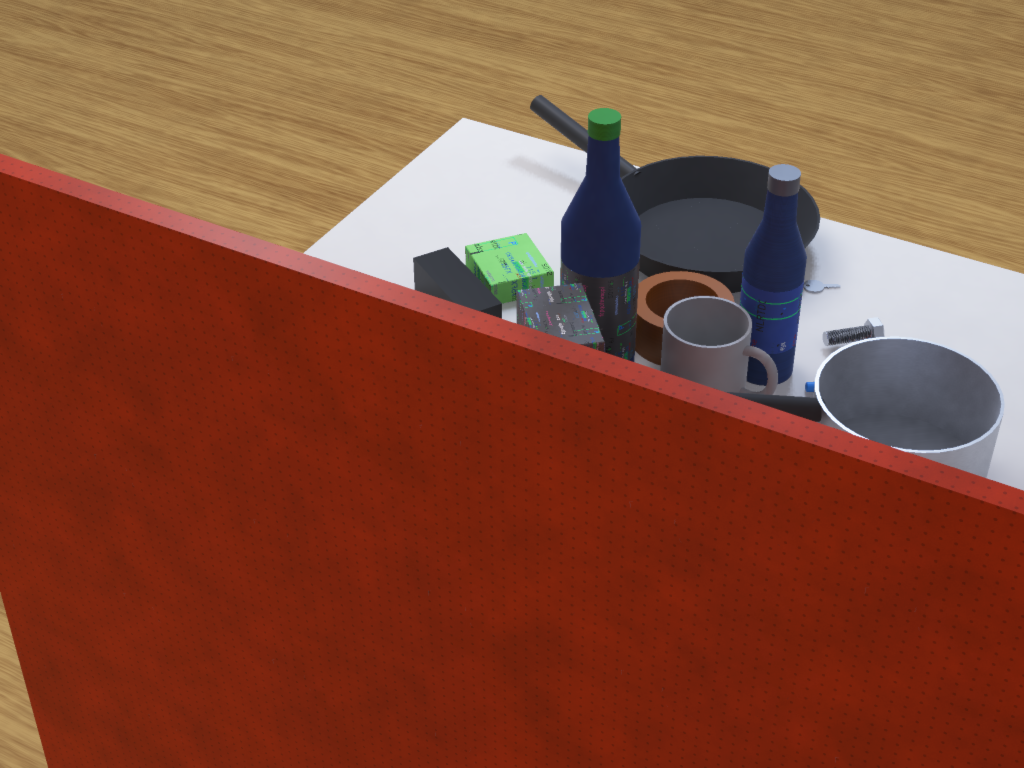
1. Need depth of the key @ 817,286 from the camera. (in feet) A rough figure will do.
about 6 feet
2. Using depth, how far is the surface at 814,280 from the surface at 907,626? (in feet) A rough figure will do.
about 3 feet
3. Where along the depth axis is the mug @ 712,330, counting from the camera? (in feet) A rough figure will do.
about 6 feet
